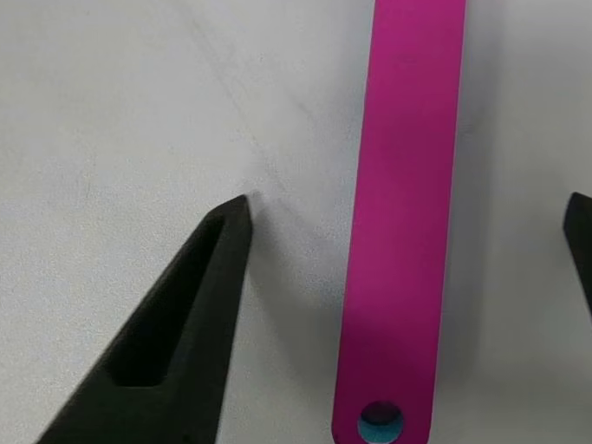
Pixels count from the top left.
[request] Can you tell me whether pixel <311, 139> or pixel <151, 375> is closer to the camera?
[reply] Closer: pixel <151, 375>
[request] For pixel <61, 42> and the loose pink strip seen at <406, 181>, whose distance to the camera is larger?
[reply] Pixel <61, 42> sits farther back.
[request] For this image, determine the depth of pixel <358, 331>. Measure in centimetres. Roughly is fine.
[reply] It's roughly 11 cm from the lens.
[request] Give the depth of pixel <445, 24> relative to the camera. Measure in centimetres. Roughly is fine.
[reply] Roughly 11 cm from the viewpoint.
